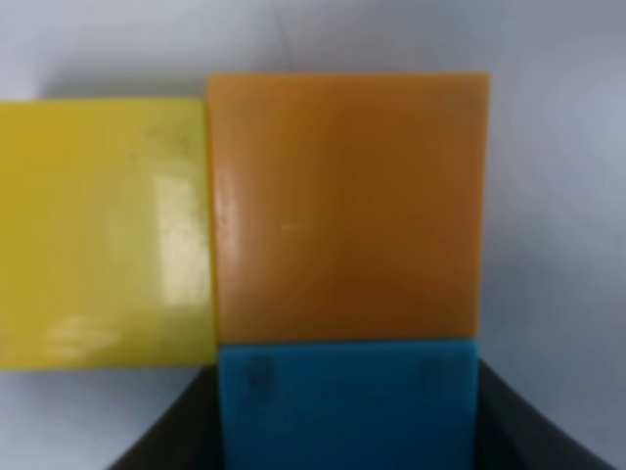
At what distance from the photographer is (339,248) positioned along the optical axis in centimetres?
8.5

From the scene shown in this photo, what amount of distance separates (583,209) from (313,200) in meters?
0.07

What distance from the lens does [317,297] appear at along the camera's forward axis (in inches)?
3.40

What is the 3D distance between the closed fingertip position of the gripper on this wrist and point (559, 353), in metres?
0.05

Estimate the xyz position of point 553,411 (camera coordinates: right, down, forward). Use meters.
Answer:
(0.042, 0.031, 0.106)

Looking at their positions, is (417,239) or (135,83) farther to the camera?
(135,83)

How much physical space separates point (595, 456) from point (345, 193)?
0.06 meters

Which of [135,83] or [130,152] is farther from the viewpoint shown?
[135,83]

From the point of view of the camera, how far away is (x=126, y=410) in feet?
0.34

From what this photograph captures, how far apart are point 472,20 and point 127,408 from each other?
97 mm

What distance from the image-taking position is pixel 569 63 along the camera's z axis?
11.9cm

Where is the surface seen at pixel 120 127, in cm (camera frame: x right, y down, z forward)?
(-2.7, -1.5, 8.3)

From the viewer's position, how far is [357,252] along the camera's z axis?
3.36 inches

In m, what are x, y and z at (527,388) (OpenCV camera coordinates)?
(0.046, 0.033, 0.132)

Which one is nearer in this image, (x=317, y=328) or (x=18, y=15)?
(x=317, y=328)

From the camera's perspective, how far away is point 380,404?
0.296ft

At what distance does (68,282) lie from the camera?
8.6 centimetres

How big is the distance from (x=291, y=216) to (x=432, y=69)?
0.05 meters

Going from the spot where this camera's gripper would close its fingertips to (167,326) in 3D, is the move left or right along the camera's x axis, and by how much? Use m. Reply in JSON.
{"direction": "left", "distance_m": 0.024}

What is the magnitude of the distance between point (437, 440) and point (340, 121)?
0.05 metres

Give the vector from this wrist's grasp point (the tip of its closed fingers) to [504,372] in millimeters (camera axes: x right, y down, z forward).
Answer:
(39, 0, 11)

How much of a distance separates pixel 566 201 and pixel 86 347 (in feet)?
0.32

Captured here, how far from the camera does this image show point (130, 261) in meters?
0.09

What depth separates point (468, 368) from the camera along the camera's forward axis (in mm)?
90
